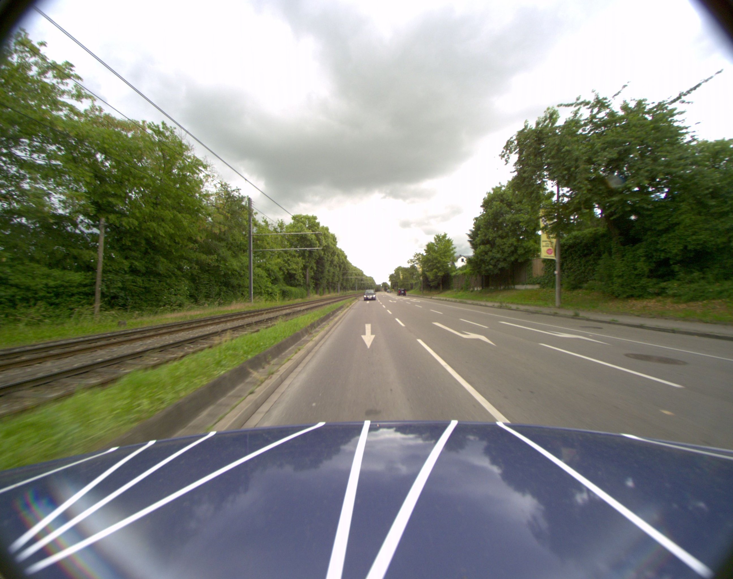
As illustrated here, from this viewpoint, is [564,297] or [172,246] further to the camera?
[564,297]

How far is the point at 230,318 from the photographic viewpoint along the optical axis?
57.4 feet

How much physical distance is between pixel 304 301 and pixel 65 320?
88.6ft

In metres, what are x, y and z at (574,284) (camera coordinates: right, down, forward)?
(16.23, -0.64, 20.25)

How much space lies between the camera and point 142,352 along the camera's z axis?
7686 mm

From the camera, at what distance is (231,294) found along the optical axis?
25465 mm

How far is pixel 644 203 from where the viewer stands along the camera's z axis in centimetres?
1259

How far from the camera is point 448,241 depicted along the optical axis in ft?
173

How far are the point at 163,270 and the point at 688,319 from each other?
89.0ft

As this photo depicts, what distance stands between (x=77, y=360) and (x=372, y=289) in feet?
115

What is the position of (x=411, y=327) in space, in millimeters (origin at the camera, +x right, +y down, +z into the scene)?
(1765, 1430, 10535)

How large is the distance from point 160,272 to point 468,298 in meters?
30.7

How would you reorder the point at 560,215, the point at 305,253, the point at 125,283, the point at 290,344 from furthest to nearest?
the point at 305,253 > the point at 560,215 > the point at 125,283 > the point at 290,344

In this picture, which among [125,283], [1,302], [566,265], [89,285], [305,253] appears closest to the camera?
[1,302]

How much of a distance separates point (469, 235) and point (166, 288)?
31.9 m

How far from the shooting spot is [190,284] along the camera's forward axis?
20704mm

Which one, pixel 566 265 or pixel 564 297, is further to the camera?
pixel 566 265

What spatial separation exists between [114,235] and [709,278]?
29299 mm

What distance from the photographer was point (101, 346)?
29.4 feet

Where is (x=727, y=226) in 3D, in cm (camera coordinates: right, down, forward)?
(1550, -283, 1109)

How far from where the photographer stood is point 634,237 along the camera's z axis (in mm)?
14895

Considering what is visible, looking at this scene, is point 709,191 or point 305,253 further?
point 305,253

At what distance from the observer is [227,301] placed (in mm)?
24995
